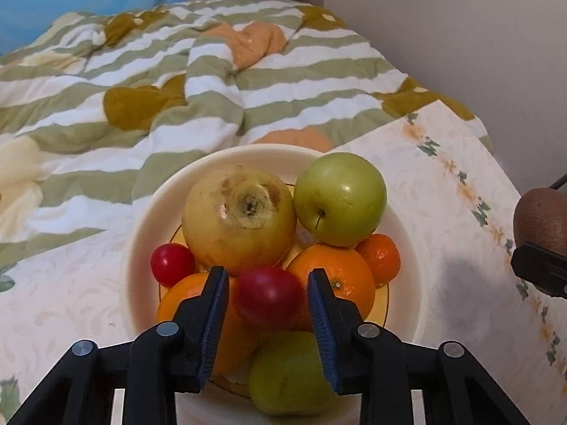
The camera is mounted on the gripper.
Would the left arm have the shorter reach to the bowl at (407,252), if arms stood at the photo's left and right edges?
Answer:
No
If the camera photo were rotated 360 degrees, which side of the big yellowish fruit at (240,217) would the small mandarin at (381,258) appear on: right or left?
Answer:
Right
Reading this image like a line of English text, which would you reach first, the green apple or the big yellowish fruit at (240,217)?
Answer:
The big yellowish fruit
If the bowl at (407,252) were pushed directly away from the centre of the photo, which way would it move in the image, left or right?
Answer:
Right
Which side of the image has the small mandarin at (381,258) in it, left or right?
Answer:
Right
